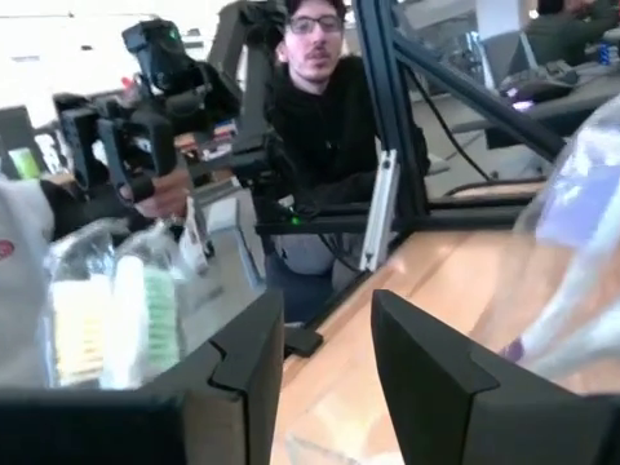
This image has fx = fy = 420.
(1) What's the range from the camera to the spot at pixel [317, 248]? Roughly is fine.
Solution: Roughly 115 cm from the viewpoint.
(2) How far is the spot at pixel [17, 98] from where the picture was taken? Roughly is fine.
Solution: The depth is 333 cm.
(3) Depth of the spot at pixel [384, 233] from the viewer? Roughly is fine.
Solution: Roughly 49 cm.
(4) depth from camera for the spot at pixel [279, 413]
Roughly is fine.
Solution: 28 cm or so.
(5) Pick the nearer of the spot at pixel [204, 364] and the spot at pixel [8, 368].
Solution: Looks like the spot at pixel [204, 364].
